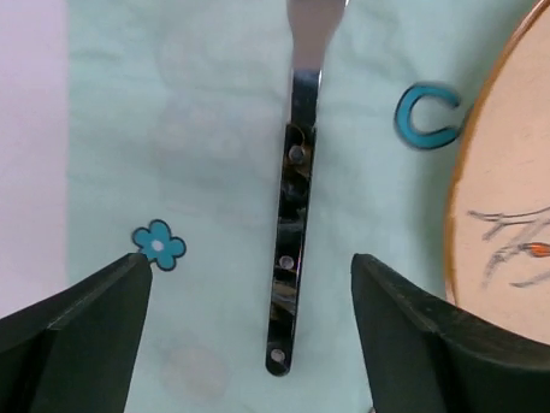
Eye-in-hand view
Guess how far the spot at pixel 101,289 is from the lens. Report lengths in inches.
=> Its depth is about 4.3 in.
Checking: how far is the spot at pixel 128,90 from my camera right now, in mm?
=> Roughly 205 mm.
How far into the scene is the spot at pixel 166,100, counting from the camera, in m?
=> About 0.202 m.
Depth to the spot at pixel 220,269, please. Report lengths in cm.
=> 21.5 cm from the camera.
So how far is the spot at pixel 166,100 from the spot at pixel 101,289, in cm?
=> Somewhere around 11.3 cm.
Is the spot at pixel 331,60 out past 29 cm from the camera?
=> no
